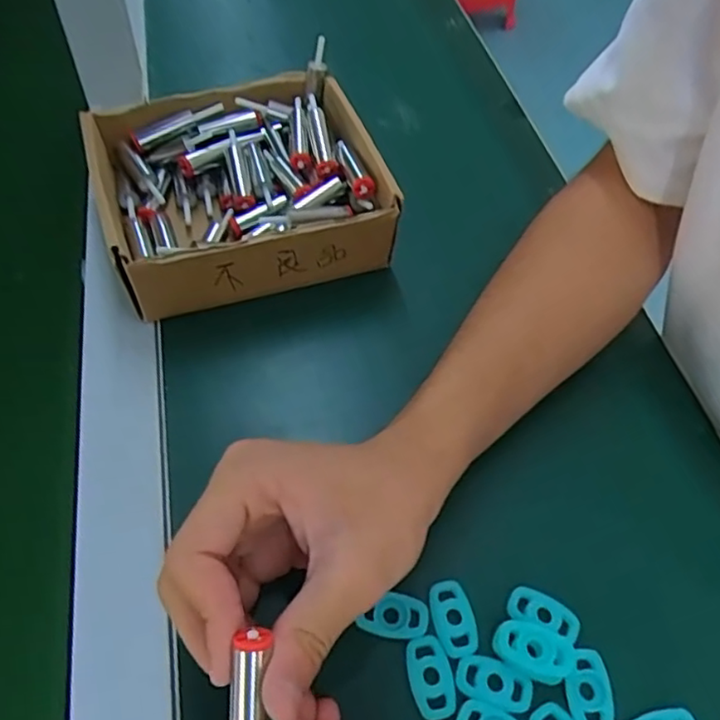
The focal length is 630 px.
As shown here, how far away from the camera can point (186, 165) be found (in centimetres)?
40.8

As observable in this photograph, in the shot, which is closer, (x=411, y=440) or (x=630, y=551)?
(x=411, y=440)

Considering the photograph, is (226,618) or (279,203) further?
(279,203)

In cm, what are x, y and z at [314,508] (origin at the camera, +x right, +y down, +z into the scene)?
(-1.7, 5.7, 24.1)

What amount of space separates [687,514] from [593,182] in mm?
195

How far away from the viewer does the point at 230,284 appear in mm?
364

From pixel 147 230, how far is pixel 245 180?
80 mm

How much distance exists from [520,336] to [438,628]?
14.2cm

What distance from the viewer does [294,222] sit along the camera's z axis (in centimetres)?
37.2

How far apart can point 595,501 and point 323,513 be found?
18.5cm

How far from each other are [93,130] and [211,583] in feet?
0.977

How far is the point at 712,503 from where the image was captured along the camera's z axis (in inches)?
13.33

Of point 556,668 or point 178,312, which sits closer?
point 556,668

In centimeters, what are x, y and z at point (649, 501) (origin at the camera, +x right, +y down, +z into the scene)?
(16.0, 7.8, 34.7)

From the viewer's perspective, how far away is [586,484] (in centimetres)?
35.4

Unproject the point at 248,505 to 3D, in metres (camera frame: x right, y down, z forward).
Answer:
(-0.041, 0.054, 0.233)

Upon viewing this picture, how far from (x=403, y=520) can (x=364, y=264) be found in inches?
7.36

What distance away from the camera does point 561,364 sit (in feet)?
1.088

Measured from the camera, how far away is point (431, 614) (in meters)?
0.281

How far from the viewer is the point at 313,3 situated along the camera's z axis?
29.89 inches

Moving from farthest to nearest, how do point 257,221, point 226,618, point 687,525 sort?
1. point 257,221
2. point 687,525
3. point 226,618

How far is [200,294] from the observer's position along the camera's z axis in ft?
1.186

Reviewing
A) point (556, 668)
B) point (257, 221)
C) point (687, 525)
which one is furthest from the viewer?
point (257, 221)
